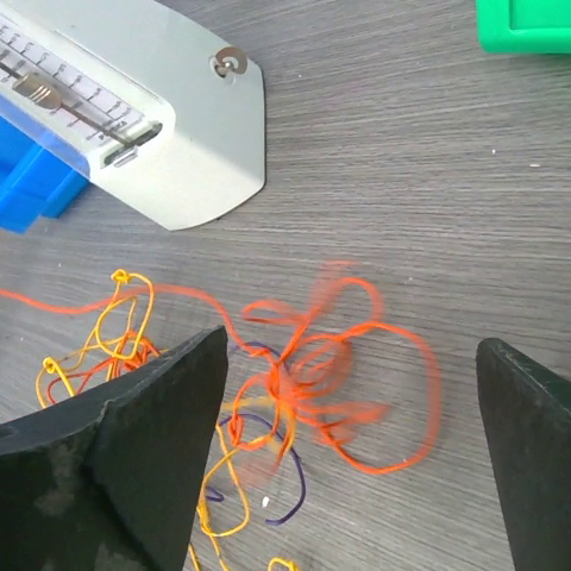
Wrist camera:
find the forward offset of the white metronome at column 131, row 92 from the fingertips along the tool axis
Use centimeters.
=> 16.4 cm
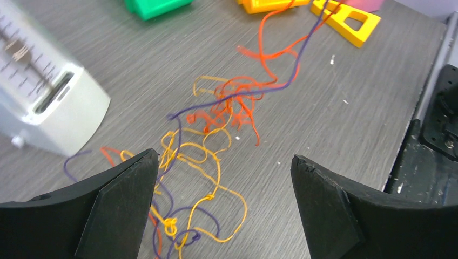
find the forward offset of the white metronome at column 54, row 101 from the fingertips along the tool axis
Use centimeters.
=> 9.1 cm
